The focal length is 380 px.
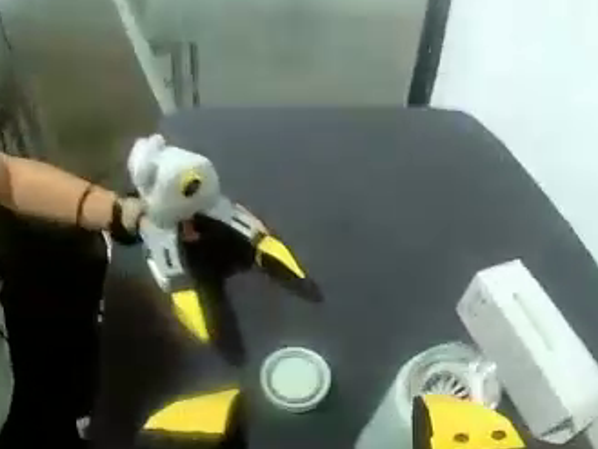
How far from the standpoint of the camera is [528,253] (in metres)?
0.484

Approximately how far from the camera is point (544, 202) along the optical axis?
0.577m

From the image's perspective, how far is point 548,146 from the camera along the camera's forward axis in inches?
22.63

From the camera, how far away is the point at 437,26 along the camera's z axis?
0.869m

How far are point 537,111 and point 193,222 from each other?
2.023ft

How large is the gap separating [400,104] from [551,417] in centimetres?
97.7

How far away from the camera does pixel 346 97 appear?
1.045 metres

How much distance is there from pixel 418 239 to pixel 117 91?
0.890m

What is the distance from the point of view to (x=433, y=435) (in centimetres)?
8.1

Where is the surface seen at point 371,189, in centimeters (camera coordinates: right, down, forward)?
(10.9, -5.2, 57.1)

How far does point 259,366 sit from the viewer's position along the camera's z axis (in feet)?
1.166

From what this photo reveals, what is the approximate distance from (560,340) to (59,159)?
1314 millimetres

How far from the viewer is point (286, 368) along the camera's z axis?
339 mm

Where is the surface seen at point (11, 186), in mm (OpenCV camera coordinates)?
(-397, -49, 418)

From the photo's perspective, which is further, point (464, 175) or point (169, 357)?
point (464, 175)

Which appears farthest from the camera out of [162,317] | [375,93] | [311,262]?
[375,93]

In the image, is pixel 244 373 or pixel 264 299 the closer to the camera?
pixel 244 373

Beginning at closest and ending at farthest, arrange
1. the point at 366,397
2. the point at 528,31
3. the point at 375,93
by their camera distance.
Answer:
the point at 366,397 → the point at 528,31 → the point at 375,93

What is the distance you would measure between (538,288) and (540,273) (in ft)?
0.433

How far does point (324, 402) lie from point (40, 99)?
1.101m

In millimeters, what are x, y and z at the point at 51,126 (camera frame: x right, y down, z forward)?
(-759, -290, 968)

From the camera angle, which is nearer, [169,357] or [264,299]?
[169,357]

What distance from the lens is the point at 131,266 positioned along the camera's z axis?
43.8cm
